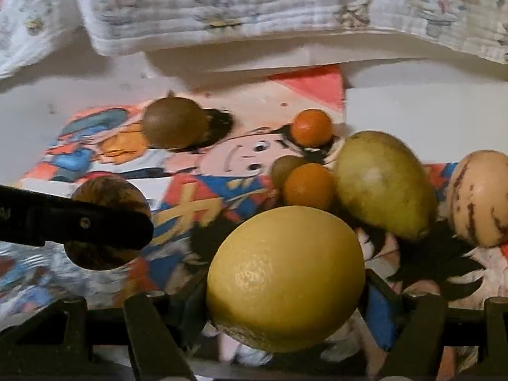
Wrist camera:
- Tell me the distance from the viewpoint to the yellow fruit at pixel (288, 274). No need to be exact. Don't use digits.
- eleven centimetres
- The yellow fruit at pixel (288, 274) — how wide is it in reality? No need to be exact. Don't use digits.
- five centimetres
